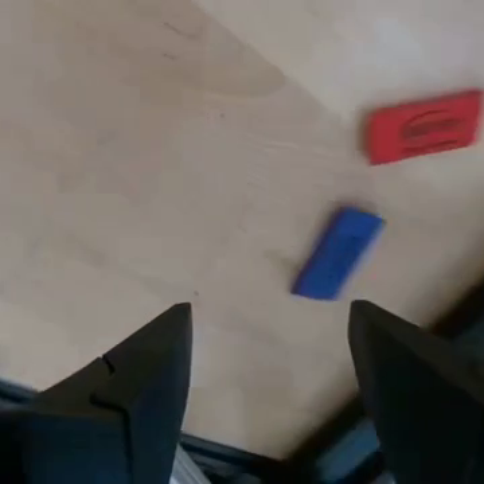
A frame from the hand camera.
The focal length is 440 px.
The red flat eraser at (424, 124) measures 1 inch across.
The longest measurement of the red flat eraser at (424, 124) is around 2 inches.
